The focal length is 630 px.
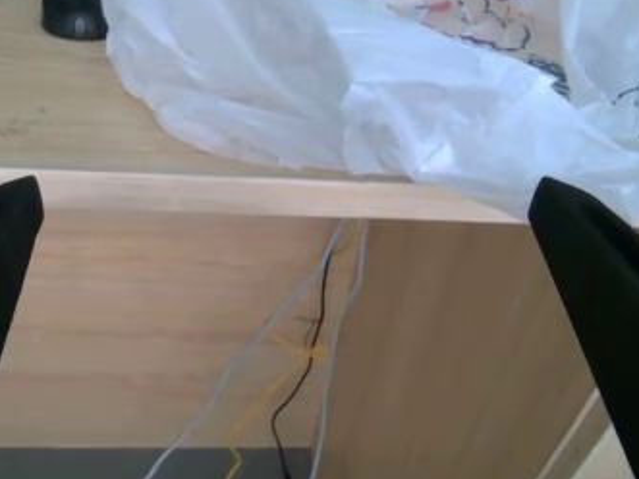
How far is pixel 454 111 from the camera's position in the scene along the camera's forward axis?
0.597 feet

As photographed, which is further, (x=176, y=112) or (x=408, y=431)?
(x=408, y=431)

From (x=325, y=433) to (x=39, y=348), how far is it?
0.492 meters

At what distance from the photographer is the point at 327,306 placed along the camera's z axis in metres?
0.936

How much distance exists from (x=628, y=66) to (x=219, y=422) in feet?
3.081

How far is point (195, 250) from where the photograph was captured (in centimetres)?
86.7

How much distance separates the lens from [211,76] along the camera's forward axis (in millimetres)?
264

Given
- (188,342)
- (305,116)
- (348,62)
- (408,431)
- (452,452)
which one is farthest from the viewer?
(188,342)

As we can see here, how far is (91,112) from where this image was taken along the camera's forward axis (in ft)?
0.928

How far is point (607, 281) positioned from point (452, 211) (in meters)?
0.161

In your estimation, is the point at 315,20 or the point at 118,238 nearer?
the point at 315,20

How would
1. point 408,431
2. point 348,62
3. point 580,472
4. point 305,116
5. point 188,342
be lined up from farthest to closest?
point 188,342 → point 408,431 → point 580,472 → point 305,116 → point 348,62

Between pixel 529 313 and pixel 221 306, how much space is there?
0.552m

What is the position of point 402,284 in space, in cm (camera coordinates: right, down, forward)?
(8.9, 5.2, 73.3)

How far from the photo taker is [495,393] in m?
0.529

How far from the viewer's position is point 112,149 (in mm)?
262

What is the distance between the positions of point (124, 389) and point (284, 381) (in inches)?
10.82

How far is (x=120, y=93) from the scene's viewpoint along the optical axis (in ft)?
0.986

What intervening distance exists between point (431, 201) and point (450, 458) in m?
0.409

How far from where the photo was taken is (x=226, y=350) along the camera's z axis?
100.5 cm

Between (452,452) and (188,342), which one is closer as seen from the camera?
(452,452)

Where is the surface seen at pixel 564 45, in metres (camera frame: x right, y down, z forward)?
(0.113, -0.091, 0.307)

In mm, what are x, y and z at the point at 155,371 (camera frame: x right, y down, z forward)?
(-277, 221, 1022)
